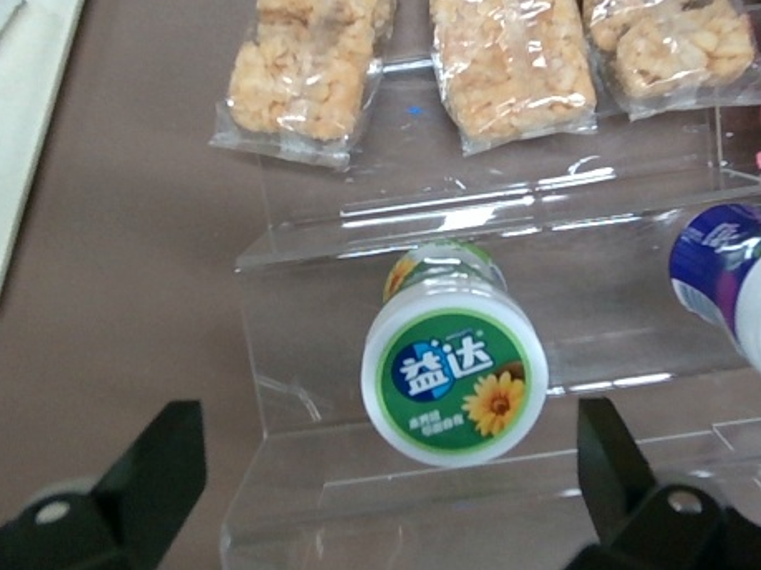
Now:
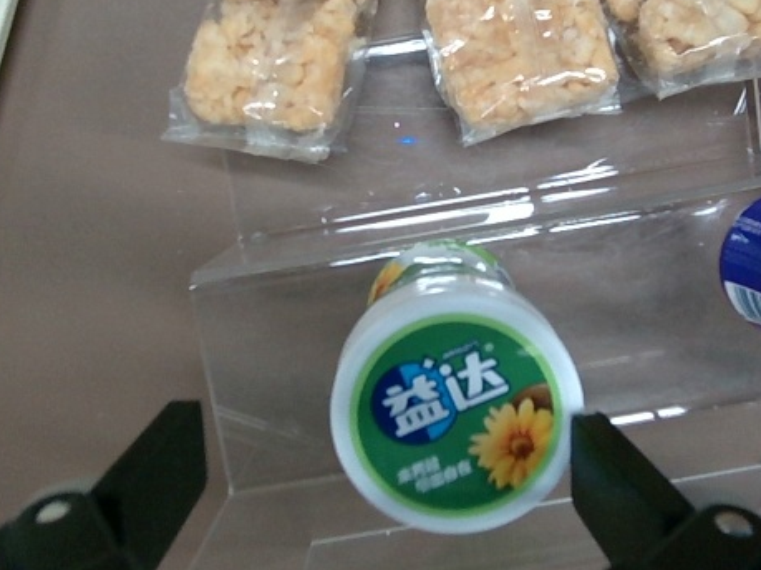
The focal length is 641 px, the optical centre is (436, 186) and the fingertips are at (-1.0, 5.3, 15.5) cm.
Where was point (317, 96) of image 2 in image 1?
[341, 112]
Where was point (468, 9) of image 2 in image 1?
[471, 36]
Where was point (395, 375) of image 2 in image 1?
[409, 351]
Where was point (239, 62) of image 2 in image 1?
[275, 80]
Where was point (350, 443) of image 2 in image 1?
[375, 398]
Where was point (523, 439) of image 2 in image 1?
[501, 401]
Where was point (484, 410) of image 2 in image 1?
[475, 378]
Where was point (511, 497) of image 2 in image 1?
[491, 443]
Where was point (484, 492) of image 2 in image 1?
[472, 438]
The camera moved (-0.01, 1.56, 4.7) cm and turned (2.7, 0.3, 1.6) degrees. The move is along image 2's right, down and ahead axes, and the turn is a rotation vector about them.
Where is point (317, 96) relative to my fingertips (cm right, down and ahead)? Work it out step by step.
Match in image 1: (341, 112)
Lens distortion: small
Corrected for the turn = (341, 112) rotated by (-2.7, -0.3, -1.6) degrees = (336, 145)
Shift in y = 145 - 96 = 49 px
Pixels from centre = 145 - 186 = -41 px
Depth = (focal length × move down - pixels from centre × move ahead) / shift = (641 × 1.56 - (-41) × 4.7) / 49 = (999.96 - (-192.7)) / 49 = 1192.66 / 49 = 24.3 cm
Right of the camera = (x - centre x) × depth / focal length = (317 - 436) × 24.3 / 641 = -4.5 cm
Down from the camera = (y - centre y) × depth / focal length = (96 - 186) × 24.3 / 641 = -3.4 cm
From the fingertips = (right, down, depth) - fingertips = (-4.5, -3.4, 24.3) - (-1.0, 5.3, 15.5) = (-3.5, -8.7, 8.8) cm
Would the fingertips close on that exact spot? no
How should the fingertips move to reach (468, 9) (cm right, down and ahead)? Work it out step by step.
Match in image 1: (471, 36)
Lens distortion: small
Corrected for the turn = (471, 36) rotated by (-2.7, -0.3, -1.6) degrees = (464, 67)
Shift in y = 67 - 9 = 58 px
Pixels from centre = 67 - 186 = -119 px
Depth = (focal length × move down - pixels from centre × move ahead) / shift = (641 × 1.56 - (-119) × 4.7) / 58 = (999.96 - (-559.3)) / 58 = 1559.26 / 58 = 26.9 cm
Right of the camera = (x - centre x) × depth / focal length = (468 - 436) × 26.9 / 641 = 1.3 cm
Down from the camera = (y - centre y) × depth / focal length = (9 - 186) × 26.9 / 641 = -7.4 cm
From the fingertips = (right, down, depth) - fingertips = (1.3, -7.4, 26.9) - (-1.0, 5.3, 15.5) = (2.3, -12.7, 11.4) cm
Would the fingertips close on that exact spot? no
